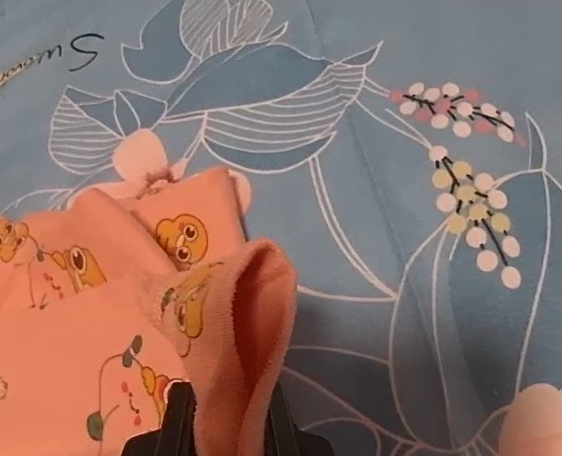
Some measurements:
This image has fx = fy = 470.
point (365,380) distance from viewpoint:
14.4 cm
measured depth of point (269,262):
9.4 cm
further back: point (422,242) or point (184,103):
point (184,103)
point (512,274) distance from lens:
15.0 cm
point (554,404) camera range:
12.6 cm
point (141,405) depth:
14.4 cm
